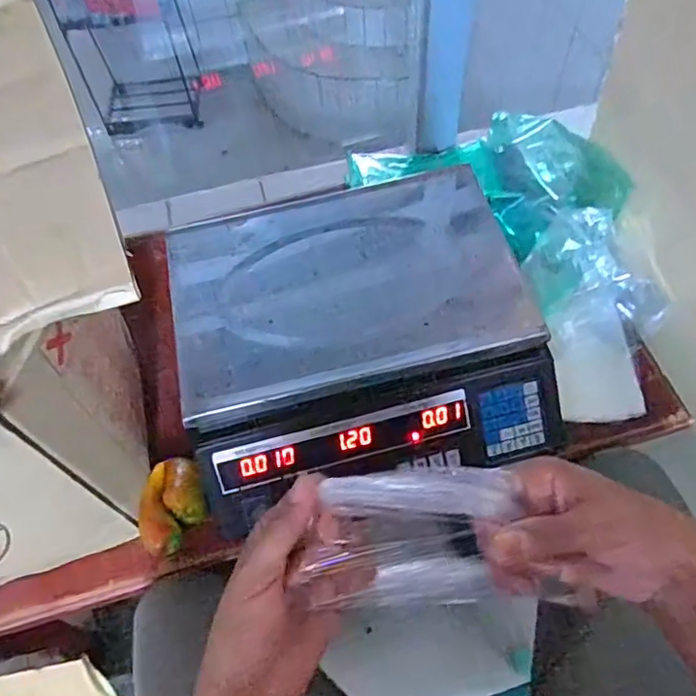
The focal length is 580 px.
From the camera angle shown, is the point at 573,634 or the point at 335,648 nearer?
the point at 573,634

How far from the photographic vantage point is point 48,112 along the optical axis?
385 mm

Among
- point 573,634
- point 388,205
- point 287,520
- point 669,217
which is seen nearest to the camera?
point 287,520

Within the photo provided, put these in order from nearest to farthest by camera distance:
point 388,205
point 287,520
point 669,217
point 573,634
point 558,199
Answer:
point 287,520 → point 573,634 → point 669,217 → point 388,205 → point 558,199

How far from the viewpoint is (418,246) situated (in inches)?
22.69

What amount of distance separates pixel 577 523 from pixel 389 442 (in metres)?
0.249

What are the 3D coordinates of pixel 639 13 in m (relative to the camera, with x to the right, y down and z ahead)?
(0.245, -0.281, 0.488)

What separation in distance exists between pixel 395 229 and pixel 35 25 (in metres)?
0.340

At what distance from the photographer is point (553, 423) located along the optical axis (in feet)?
1.814

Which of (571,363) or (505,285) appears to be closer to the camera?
(505,285)

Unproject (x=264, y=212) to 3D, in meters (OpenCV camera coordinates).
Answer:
(-0.088, -0.142, 0.611)

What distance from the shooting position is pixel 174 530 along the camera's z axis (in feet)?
1.785

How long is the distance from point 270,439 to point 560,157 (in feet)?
1.440

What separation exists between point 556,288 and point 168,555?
0.474 meters

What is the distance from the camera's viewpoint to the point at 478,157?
718mm

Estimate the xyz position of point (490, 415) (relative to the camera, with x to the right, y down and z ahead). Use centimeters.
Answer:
(13.3, 6.3, 54.4)

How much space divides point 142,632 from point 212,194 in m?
0.970

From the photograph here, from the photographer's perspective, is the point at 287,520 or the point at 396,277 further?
the point at 396,277

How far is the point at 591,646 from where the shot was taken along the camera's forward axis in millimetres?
464

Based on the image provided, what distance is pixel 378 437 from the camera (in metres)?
0.539

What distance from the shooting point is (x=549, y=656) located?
1.553 ft

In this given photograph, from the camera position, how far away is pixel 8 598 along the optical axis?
0.542 metres

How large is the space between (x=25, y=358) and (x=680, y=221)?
1.749 ft
